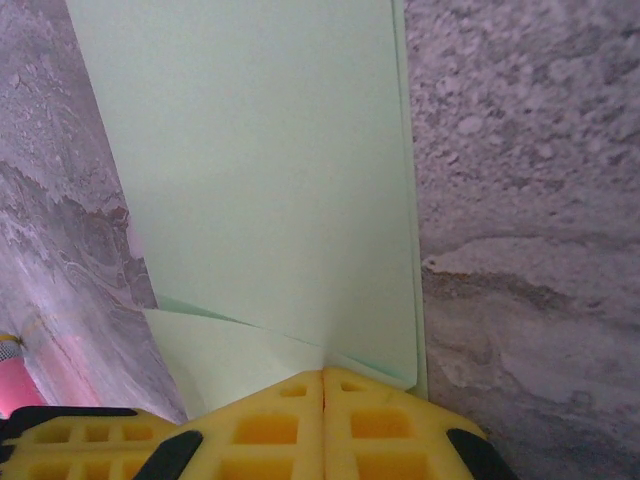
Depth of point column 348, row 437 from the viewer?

2.4 inches.

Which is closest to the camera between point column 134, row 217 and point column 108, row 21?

Point column 108, row 21.

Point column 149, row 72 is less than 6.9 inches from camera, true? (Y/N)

Y.

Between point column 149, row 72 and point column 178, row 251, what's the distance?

2.0 inches.

